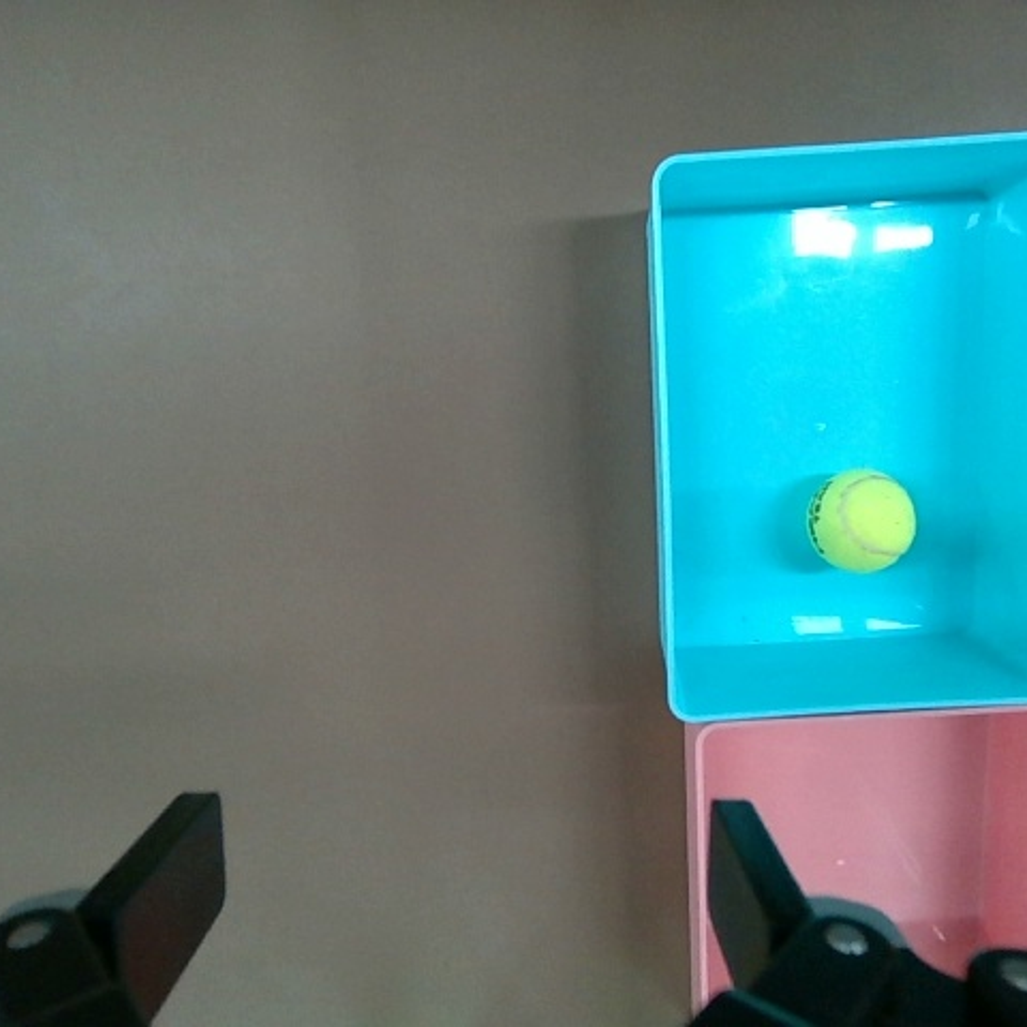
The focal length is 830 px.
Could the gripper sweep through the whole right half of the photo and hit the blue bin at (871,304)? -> Yes.
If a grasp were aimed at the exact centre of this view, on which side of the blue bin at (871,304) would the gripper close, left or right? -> Left.
